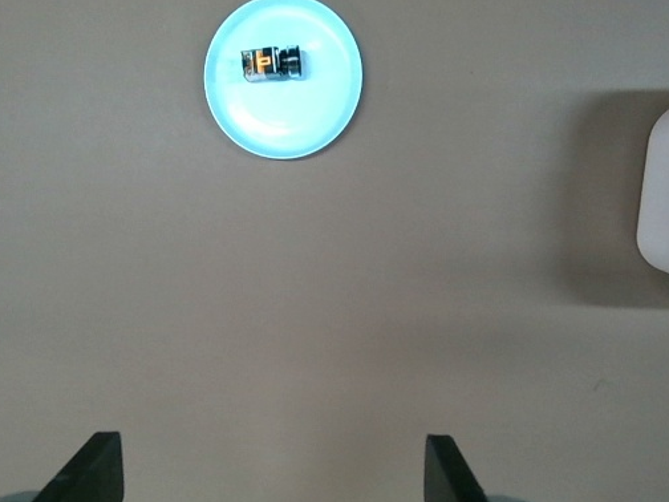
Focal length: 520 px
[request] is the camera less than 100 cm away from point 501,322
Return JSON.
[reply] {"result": true}
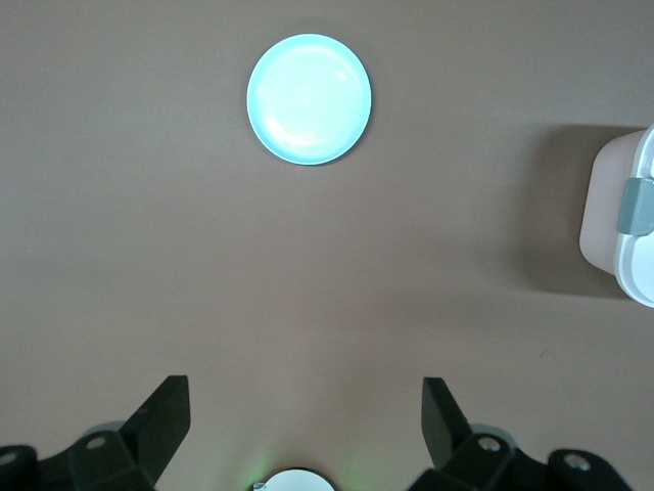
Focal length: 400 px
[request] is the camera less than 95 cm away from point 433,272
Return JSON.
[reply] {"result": true}
